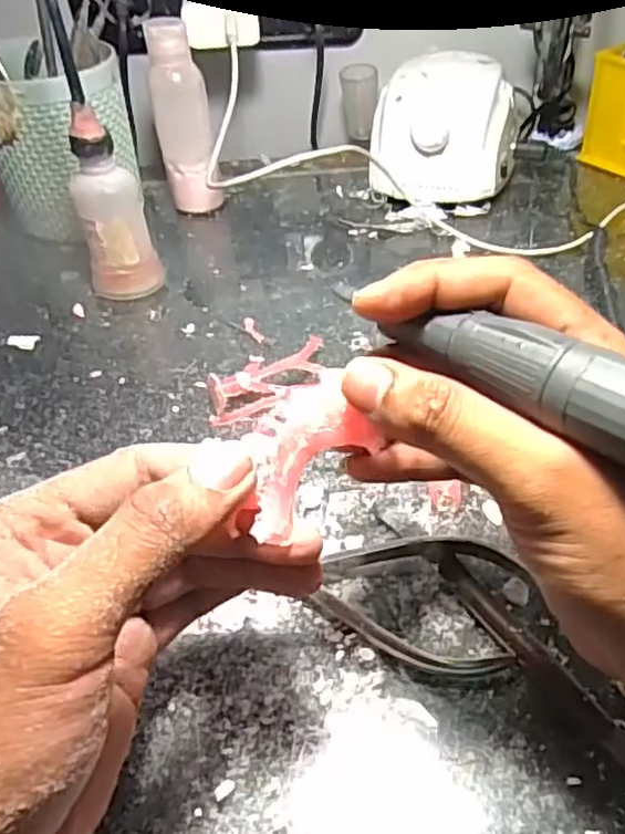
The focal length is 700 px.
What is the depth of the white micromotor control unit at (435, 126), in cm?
54.9
